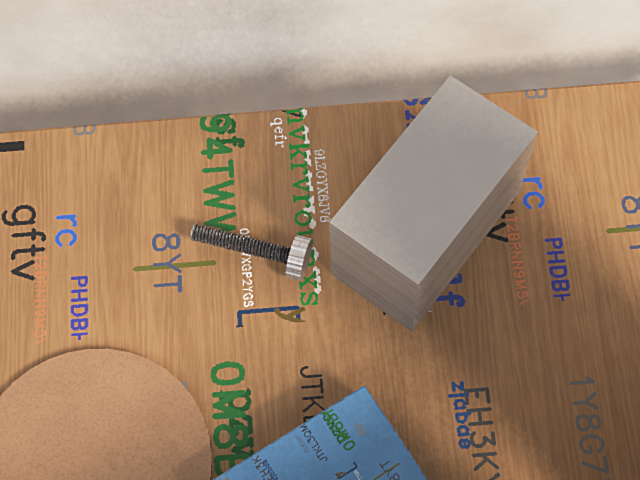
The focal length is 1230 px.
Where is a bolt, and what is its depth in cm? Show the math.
Position in the image: (260, 248)
Opposite edges: (191, 231), (308, 260)
Size in pixels = sqrt((308 - 191)^2 + (260 - 231)^2) = 121 px
True size ≈ 5.3 cm
Depth = focal length * true size / size in pixels = 1230 * 5.3 / 121 = 53.9 cm
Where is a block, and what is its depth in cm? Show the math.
Position in the image: (430, 202)
Opposite edges: (358, 293), (501, 108)
Size in pixels = sqrt((501 - 358)^2 + (293 - 108)^2) = 234 px
True size ≈ 10.0 cm
Depth = focal length * true size / size in pixels = 1230 * 10.0 / 234 = 52.6 cm
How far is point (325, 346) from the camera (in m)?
0.525
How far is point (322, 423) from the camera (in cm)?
48.7
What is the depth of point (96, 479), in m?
0.503
